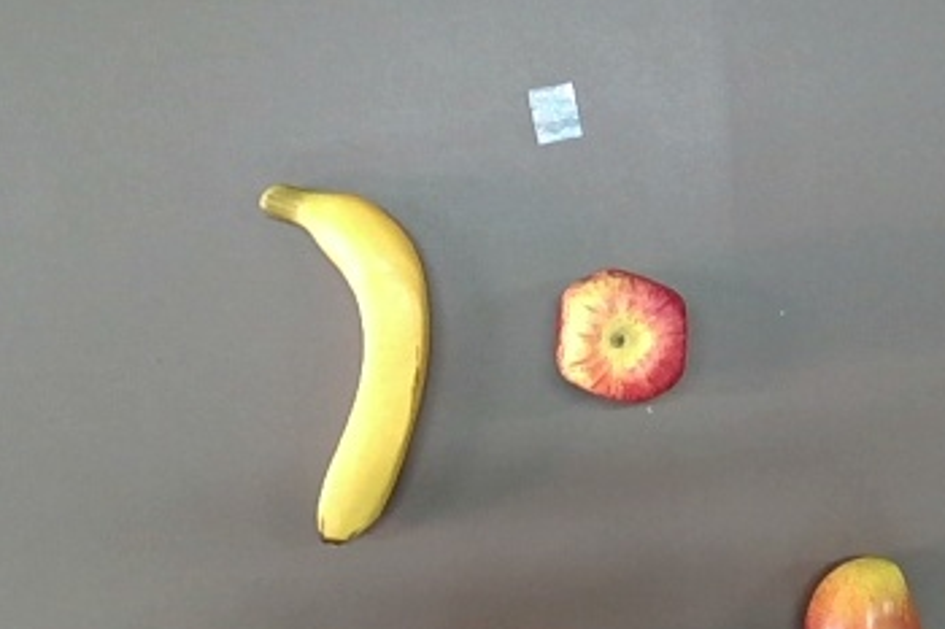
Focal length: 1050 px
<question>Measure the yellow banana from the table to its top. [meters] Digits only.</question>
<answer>0.035</answer>
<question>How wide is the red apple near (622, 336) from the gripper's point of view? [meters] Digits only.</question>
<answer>0.063</answer>
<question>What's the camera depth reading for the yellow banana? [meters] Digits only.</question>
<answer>0.533</answer>
